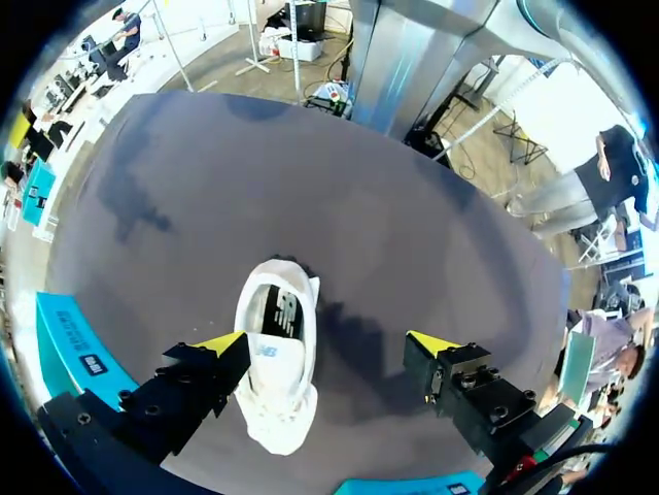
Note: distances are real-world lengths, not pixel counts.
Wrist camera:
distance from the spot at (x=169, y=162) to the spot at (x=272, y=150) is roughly 227 millimeters
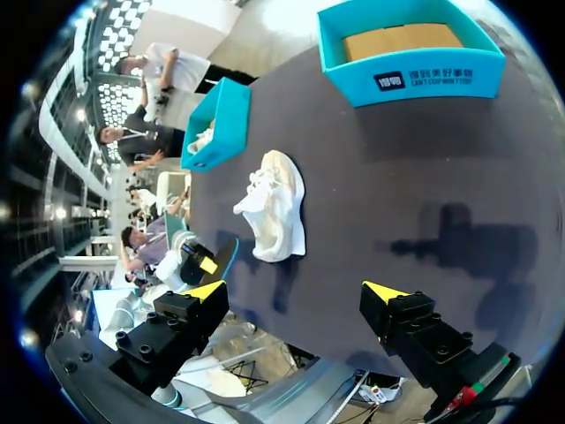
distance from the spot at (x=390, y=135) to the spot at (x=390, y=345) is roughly 379 millimeters
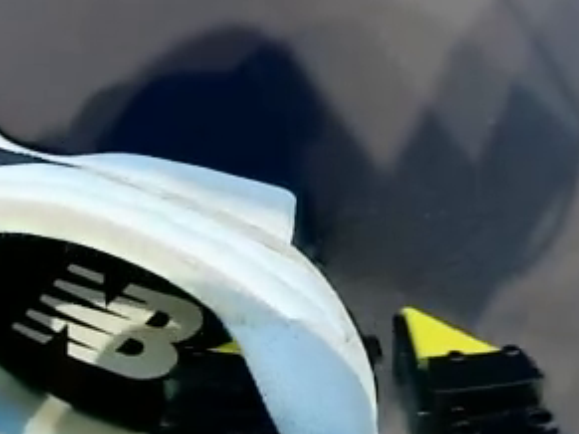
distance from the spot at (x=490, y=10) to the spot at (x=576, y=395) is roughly 243 millimeters
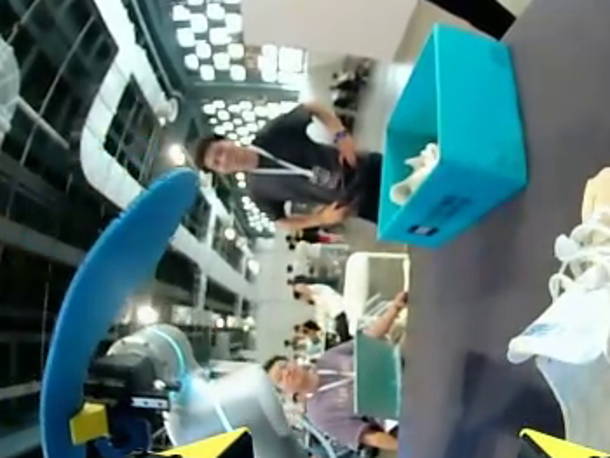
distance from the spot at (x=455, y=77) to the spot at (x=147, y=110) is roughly 6746 millimeters
